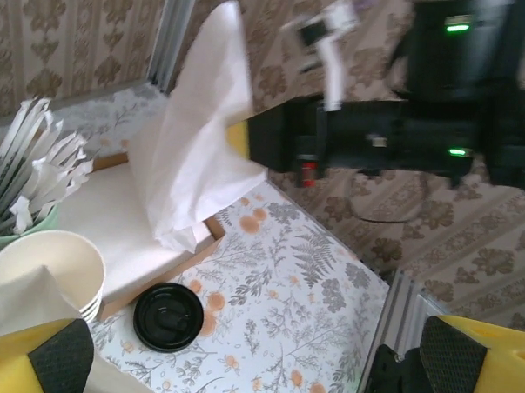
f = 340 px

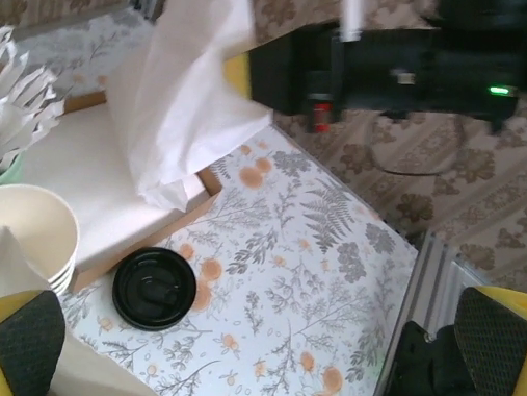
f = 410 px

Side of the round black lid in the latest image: left.
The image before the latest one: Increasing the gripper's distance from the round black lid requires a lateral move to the right.
